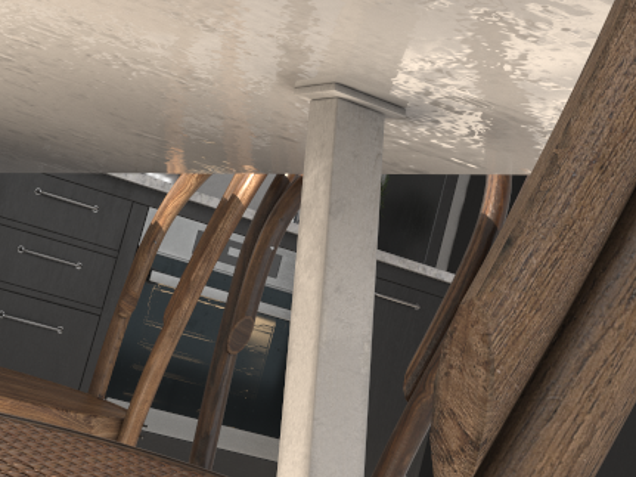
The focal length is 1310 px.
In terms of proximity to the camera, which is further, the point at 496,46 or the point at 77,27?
the point at 77,27

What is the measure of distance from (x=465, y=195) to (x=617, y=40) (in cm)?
478

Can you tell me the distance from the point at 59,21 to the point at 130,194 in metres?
2.93

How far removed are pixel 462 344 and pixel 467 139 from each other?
0.63 metres

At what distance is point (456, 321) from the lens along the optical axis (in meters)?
0.28

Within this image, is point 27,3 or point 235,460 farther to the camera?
point 235,460

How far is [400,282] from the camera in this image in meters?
4.20

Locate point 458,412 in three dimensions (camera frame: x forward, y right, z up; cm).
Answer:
(27, 3, -4)

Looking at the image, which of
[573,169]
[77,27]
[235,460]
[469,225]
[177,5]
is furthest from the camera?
[469,225]

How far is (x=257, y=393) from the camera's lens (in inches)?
157

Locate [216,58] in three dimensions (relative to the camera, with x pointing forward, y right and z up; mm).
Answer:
(839, -66, 117)

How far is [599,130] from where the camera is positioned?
0.27m

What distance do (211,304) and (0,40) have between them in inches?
116

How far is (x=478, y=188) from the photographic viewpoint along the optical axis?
16.2 ft

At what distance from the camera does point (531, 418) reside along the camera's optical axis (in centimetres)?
27

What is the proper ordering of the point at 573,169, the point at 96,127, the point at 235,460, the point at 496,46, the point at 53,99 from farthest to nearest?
the point at 235,460 > the point at 96,127 > the point at 53,99 > the point at 496,46 > the point at 573,169

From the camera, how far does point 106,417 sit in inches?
60.6

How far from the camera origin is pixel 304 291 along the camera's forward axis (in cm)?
79

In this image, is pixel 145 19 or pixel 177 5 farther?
pixel 145 19

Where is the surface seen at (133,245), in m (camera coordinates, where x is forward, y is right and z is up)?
(3.77, -0.53, -0.02)

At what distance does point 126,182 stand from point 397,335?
1.03 metres

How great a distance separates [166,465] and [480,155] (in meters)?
0.50

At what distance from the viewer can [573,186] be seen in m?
0.27
